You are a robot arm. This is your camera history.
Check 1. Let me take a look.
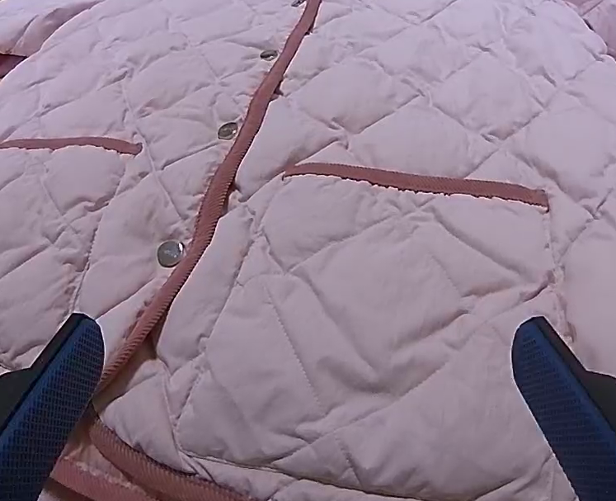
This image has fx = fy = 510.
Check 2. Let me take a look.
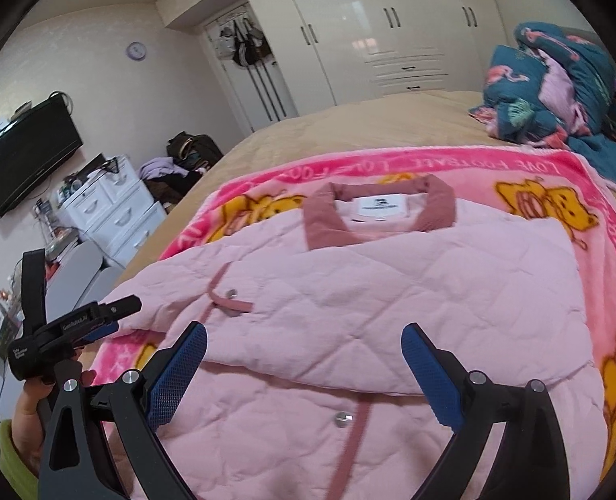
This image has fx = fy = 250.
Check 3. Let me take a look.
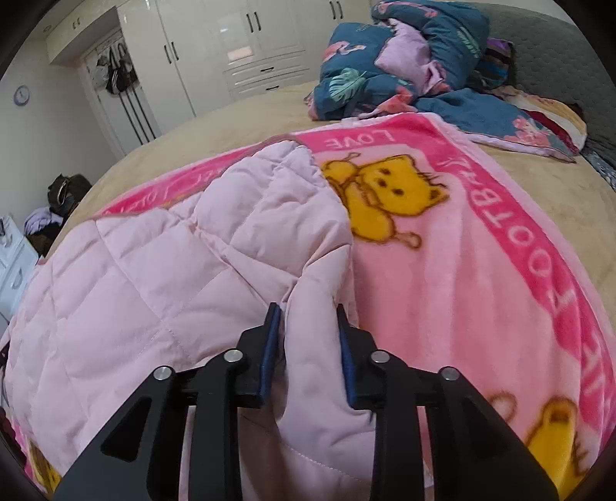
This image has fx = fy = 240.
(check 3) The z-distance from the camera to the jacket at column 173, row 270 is 5.2 inches.
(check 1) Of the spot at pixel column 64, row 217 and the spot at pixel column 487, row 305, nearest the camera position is the spot at pixel column 487, row 305.
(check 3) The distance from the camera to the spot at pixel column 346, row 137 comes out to 15.8 inches.
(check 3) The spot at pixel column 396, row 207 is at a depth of 9.7 inches.
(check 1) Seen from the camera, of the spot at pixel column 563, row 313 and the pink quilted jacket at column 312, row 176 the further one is the pink quilted jacket at column 312, row 176.
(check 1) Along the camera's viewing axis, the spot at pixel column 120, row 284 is 9.7 inches out.
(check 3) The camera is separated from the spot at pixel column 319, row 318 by 3.9 inches.
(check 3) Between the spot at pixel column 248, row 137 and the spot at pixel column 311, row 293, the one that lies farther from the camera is the spot at pixel column 248, row 137.
